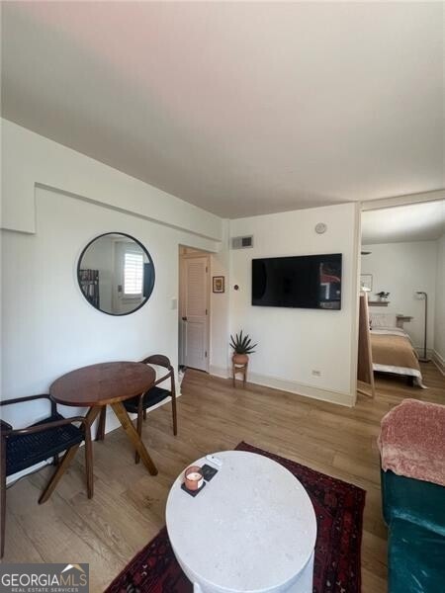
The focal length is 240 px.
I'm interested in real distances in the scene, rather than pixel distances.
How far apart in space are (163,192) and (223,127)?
52.1 inches

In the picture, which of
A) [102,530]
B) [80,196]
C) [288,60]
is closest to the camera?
[288,60]

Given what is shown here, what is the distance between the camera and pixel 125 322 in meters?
2.54

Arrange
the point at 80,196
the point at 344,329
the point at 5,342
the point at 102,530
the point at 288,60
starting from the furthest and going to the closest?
the point at 344,329 → the point at 80,196 → the point at 5,342 → the point at 102,530 → the point at 288,60

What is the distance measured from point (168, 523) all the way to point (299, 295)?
2.79 m

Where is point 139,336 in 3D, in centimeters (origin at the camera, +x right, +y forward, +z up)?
(-94, 270, -45)

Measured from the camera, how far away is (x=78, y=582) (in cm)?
117

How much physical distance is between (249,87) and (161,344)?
2577 mm

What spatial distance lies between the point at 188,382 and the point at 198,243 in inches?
83.9

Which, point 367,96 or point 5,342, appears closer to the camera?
point 367,96

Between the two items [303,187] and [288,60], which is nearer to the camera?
[288,60]

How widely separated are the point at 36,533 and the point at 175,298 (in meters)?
2.27

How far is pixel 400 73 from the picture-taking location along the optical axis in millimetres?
1189

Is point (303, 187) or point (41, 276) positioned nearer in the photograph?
point (41, 276)

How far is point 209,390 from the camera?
3398 mm

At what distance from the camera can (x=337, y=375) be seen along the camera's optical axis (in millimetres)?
3078

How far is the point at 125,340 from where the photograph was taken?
2537 millimetres

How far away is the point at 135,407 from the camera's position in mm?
2000

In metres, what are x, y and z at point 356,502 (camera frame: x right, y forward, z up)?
(0.91, 1.61, -1.40)

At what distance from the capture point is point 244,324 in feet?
12.5

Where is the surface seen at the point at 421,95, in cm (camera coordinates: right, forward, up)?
(110, 132, 111)

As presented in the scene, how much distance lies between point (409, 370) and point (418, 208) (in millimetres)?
2313

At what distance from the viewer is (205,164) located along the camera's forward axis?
2.13 meters
